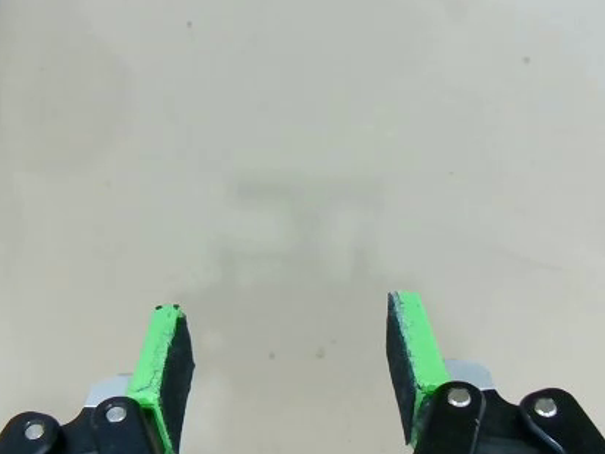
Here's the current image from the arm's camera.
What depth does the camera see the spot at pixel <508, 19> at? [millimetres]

around 288 mm

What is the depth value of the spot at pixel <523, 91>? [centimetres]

around 28.9 cm

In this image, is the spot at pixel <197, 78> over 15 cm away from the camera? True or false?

true

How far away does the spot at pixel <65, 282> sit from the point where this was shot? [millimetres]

around 273 mm

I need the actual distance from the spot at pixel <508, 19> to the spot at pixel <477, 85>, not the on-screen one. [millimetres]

around 50 mm

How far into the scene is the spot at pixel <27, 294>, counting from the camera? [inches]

around 10.7 in

